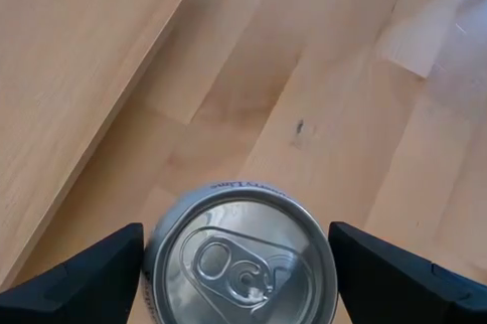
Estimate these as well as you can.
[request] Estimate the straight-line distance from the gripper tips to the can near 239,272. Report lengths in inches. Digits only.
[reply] 0.6
